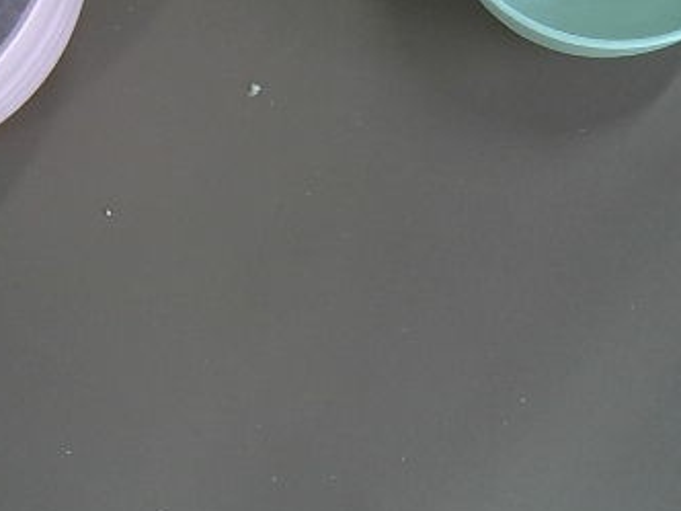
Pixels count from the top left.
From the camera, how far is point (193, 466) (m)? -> I'd say 0.394 m.
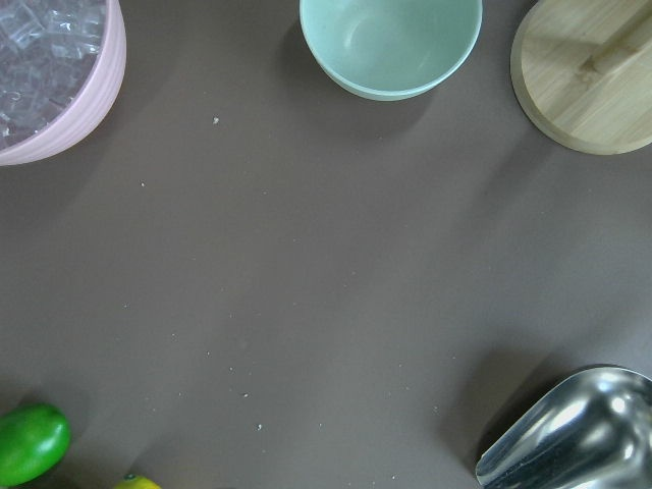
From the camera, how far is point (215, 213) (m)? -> I'd say 0.395 m.
